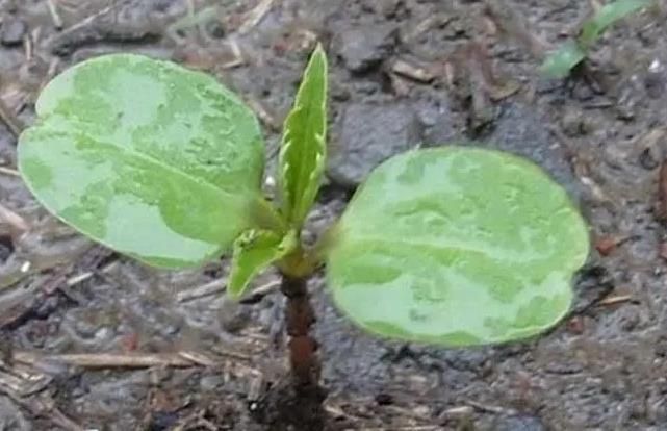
(1) What's the physical length of the small green sprout at 381,247?
a. 74 mm
b. 37 mm
Solution: b
(2) What's the physical length of the twig at 118,360 (mm)?
Solution: 15 mm
(3) Report the depth value at the twig at 118,360.
a. 95 mm
b. 162 mm
c. 277 mm
d. 473 mm
Solution: b
(4) Width of the twig at 118,360 please. In mm, please.
Solution: 1 mm
(5) distance camera the plant stem at 301,333
a. 150 mm
b. 1546 mm
c. 327 mm
d. 711 mm
Solution: a
